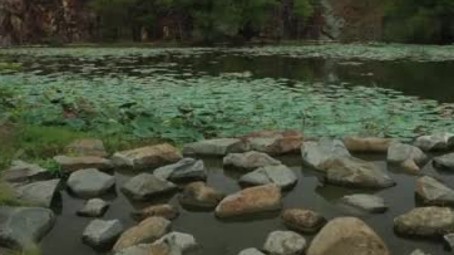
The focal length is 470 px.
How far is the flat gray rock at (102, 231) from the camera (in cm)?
446.5
